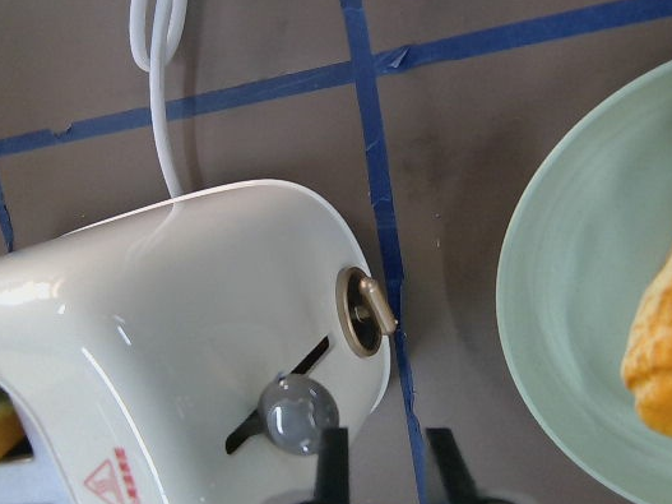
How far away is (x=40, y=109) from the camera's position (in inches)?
13.42

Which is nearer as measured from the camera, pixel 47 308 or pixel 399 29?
pixel 47 308

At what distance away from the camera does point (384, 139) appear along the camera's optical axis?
0.906 feet

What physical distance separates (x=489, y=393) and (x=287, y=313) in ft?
0.441

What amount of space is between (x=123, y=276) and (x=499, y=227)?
168 millimetres

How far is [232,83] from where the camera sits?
295 millimetres

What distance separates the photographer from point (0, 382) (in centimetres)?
16.7

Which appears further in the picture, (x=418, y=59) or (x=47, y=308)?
(x=418, y=59)

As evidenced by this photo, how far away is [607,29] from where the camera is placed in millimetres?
233

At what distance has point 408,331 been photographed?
0.978 feet

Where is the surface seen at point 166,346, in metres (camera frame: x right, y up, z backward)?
(-0.046, -0.026, -0.162)

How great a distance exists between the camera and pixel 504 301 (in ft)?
0.826

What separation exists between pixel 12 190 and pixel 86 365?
0.840ft

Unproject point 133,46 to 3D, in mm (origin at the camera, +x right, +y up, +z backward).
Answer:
(-101, 102, -293)

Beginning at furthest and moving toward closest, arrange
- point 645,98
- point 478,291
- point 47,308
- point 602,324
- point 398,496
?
point 398,496, point 478,291, point 602,324, point 645,98, point 47,308

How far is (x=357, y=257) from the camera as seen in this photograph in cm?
27.9

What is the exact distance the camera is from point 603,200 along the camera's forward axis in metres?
0.245

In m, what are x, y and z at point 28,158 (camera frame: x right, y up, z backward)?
(-0.183, 0.056, -0.353)

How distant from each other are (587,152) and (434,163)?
6.7cm

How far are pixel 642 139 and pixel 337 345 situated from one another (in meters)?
0.146

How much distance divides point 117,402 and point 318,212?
0.142m

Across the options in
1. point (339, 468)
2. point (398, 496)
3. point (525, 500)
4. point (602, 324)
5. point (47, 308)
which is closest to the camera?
point (339, 468)
